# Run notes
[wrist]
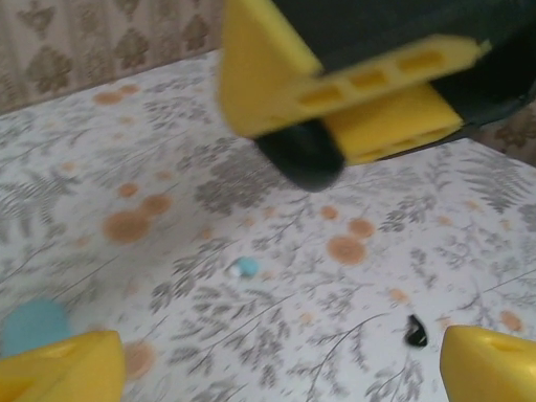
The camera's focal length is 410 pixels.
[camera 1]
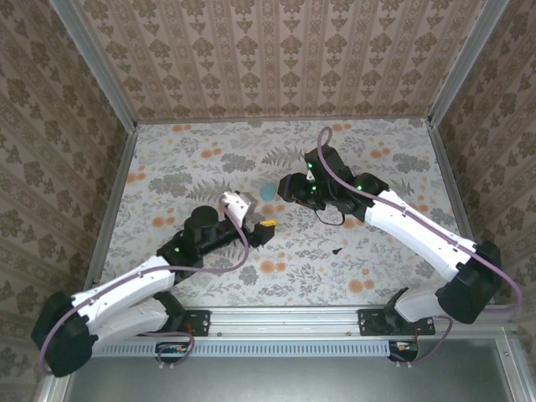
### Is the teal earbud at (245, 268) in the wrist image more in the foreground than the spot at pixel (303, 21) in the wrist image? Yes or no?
No.

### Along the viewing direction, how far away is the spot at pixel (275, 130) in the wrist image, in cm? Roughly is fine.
12 centimetres.

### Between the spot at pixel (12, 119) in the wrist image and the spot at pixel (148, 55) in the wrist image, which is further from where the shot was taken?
The spot at pixel (148, 55) in the wrist image.

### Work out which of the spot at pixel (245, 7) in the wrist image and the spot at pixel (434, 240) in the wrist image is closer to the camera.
The spot at pixel (245, 7) in the wrist image.

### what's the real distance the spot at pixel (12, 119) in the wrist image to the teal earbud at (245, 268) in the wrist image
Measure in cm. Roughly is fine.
38 centimetres.

